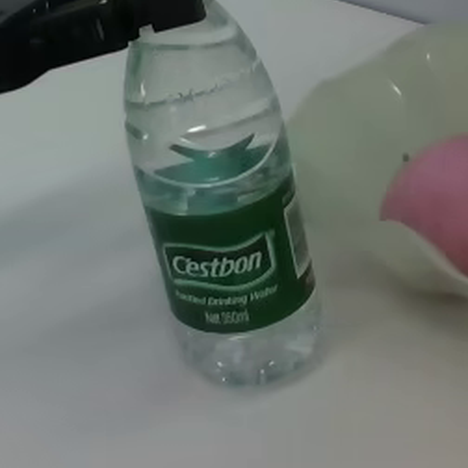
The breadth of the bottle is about 0.06 meters.
